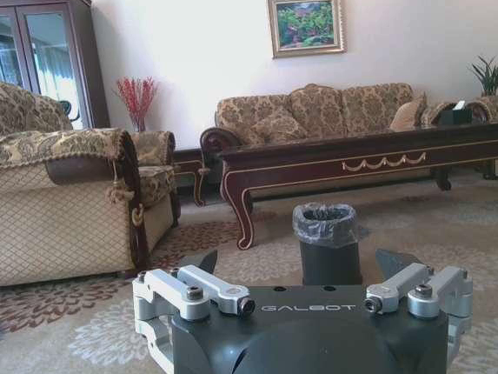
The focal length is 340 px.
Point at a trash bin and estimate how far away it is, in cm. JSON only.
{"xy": [325, 230], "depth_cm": 116.7}
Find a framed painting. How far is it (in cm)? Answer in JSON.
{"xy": [306, 20], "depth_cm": 369.1}
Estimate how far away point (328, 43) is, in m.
3.748
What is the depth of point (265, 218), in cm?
236.1
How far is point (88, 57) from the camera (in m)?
3.281
